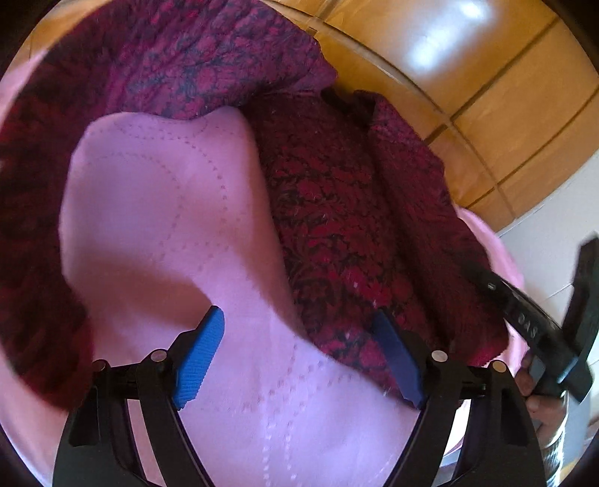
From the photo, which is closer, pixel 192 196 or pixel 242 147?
pixel 192 196

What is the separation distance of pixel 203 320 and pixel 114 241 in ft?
0.243

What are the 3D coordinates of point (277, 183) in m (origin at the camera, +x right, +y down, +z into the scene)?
(-0.017, -0.052, 0.178)

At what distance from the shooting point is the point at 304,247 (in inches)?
5.93

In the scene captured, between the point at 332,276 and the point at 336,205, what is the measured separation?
0.228 feet

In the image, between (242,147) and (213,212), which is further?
(242,147)

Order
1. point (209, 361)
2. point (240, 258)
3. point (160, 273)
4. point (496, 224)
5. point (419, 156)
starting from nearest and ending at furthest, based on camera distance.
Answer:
point (209, 361) → point (160, 273) → point (240, 258) → point (419, 156) → point (496, 224)

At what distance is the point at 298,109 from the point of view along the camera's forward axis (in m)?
0.271

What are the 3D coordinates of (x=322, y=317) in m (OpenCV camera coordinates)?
(0.013, 0.038, 0.126)

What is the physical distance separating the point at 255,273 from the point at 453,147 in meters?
0.655

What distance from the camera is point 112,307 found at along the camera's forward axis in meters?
0.086

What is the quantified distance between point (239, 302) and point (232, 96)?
21.9cm

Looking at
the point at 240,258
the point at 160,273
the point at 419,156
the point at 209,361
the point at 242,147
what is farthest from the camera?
the point at 419,156

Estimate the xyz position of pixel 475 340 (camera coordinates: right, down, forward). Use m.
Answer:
(0.117, 0.060, 0.112)

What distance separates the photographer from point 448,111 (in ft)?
1.313

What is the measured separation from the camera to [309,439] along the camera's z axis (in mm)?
101

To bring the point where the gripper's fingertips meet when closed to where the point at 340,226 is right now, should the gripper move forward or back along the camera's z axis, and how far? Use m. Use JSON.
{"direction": "forward", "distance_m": 0.039}

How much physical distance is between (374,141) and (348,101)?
0.202 metres

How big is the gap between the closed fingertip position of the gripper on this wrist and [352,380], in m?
0.065

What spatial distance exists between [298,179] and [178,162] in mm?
98

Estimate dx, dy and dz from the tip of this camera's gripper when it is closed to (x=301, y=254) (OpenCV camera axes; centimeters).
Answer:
(0.2, -3.2, 1.8)

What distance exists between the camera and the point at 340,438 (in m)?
0.108

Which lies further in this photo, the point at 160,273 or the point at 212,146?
the point at 212,146

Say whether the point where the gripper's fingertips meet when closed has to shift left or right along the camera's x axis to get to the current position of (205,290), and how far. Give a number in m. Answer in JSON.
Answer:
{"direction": "left", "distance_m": 0.052}

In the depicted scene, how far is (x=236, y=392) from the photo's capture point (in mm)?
101

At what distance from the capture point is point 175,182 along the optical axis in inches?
5.62

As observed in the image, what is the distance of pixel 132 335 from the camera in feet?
0.286
